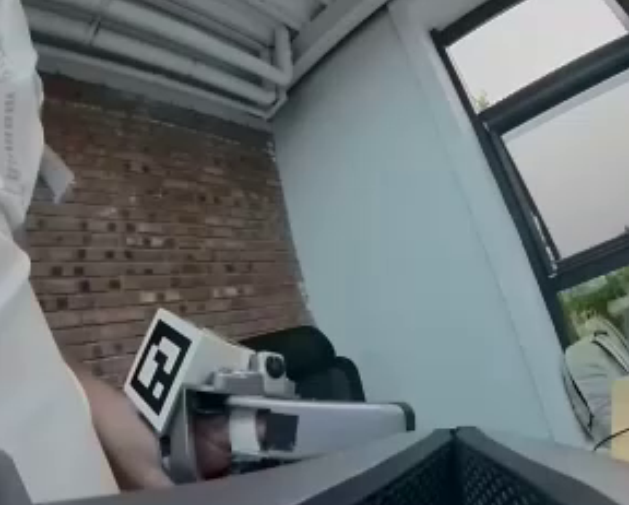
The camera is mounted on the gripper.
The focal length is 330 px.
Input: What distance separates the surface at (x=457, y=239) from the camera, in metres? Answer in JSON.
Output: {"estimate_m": 1.21}
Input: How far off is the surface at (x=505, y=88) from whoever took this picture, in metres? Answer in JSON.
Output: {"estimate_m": 1.39}
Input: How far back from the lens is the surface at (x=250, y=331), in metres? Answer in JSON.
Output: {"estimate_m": 1.58}
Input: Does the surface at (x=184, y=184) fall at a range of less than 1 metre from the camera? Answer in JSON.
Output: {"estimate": false}
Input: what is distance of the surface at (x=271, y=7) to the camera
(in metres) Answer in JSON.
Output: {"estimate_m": 1.73}
